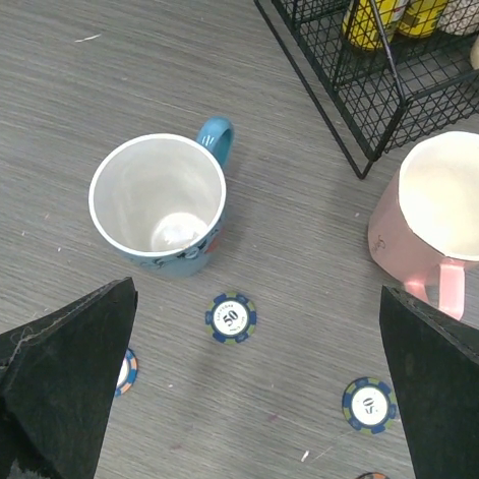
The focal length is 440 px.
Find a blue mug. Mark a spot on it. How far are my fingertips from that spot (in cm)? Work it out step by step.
Where the fingertips would meet: at (254, 295), depth ≈ 14.9 cm
Blue mug: at (158, 183), depth ≈ 32.0 cm
Forward = object depth − fingertip depth = 32.0 − 14.9 = 17.1 cm
Right of the fingertips ≈ -7.4 cm
Down from the fingertips ≈ -6.2 cm
Straight-line distance = √(forward² + right² + down²) = √(17.1² + (-7.4)² + (-6.2)²) = 19.6 cm
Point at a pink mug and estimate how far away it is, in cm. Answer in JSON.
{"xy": [451, 216], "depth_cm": 29.9}
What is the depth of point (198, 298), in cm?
35.0
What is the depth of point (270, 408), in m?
0.326
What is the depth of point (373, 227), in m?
0.318
